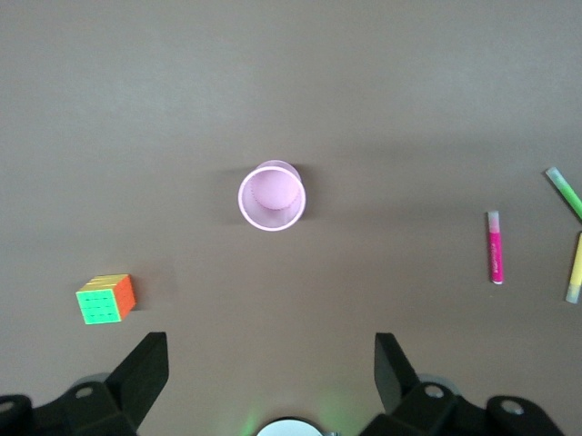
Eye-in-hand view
Q1. How far does the pink marker seen at (495, 247) sit from the pink cup seen at (272, 196) in centimetres? Roughly is fine. Format: JSON
A1. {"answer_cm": 39}

Q2. How far does point (399, 351) sit from point (371, 129) in centimetres? Roughly is fine. Format: JSON
A2. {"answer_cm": 46}

Q3. How far does point (288, 50) sit from point (227, 388) in centimetres? Roughly is fine. Format: JSON
A3. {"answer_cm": 61}

Q4. How far does point (195, 377) sit from point (245, 29) in centimetres? Roughly is fine. Format: JSON
A4. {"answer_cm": 61}

Q5. Which one is less deep in the scene, point (399, 351) or point (189, 35)? Format: JSON
A5. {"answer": "point (399, 351)"}

Q6. please estimate depth for the pink cup seen at (272, 196)
Measure in centimetres. Roughly is fine. Format: JSON
A6. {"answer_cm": 57}

